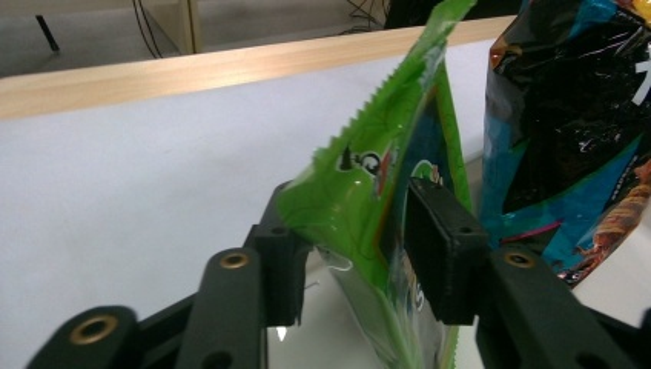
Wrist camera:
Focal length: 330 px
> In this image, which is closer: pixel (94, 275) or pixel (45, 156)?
pixel (94, 275)
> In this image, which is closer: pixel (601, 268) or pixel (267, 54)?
pixel (601, 268)
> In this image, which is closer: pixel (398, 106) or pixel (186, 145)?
pixel (398, 106)
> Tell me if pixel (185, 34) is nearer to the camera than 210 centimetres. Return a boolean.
true
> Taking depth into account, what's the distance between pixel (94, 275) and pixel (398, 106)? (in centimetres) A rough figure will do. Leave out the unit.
16
